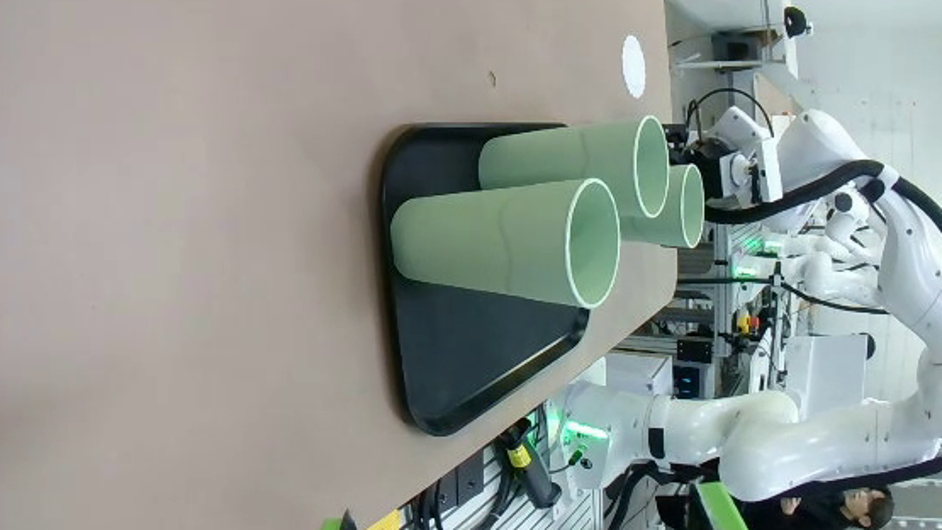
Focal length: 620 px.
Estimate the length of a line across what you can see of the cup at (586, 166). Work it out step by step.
Actual span ~ 16.9 cm
Endpoints: (479, 166), (667, 166)
Span in pixels = 667 - 479 = 188 px
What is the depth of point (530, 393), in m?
0.66
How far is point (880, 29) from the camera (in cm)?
409.4
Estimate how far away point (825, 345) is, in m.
2.49
